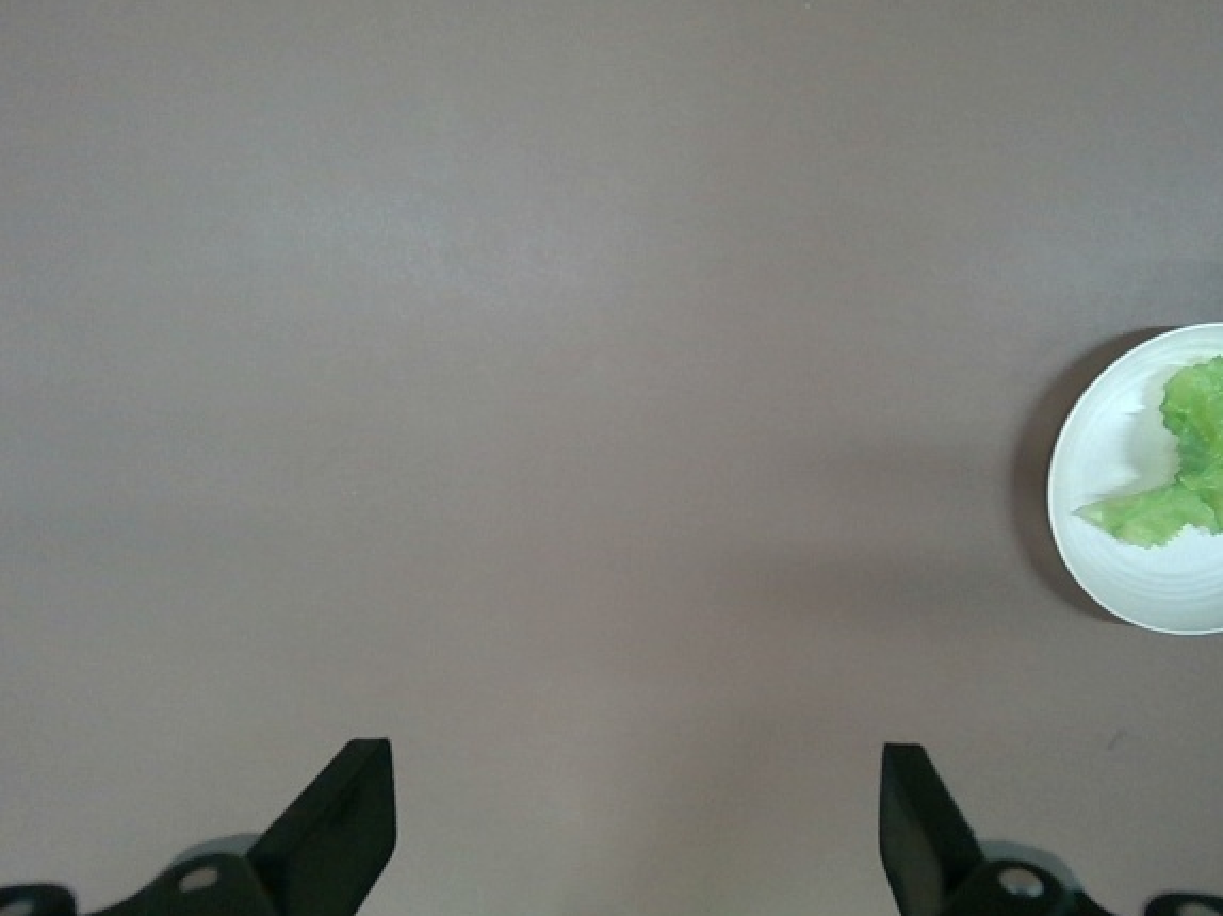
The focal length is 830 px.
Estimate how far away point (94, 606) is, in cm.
63.6
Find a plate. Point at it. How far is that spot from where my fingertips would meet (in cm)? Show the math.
Where the fingertips would meet: at (636, 790), depth ≈ 16.4 cm
Plate: at (1204, 584), depth ≈ 60.5 cm
Ahead = object depth - fingertip depth = 60.5 - 16.4 = 44.1 cm
Right of the fingertips ≈ 39.2 cm
Down from the fingertips ≈ 1.7 cm
Distance = √(ahead² + right² + down²) = √(44.1² + 39.2² + 1.7²) = 59.0 cm
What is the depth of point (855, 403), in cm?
60.2
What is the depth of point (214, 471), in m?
0.616
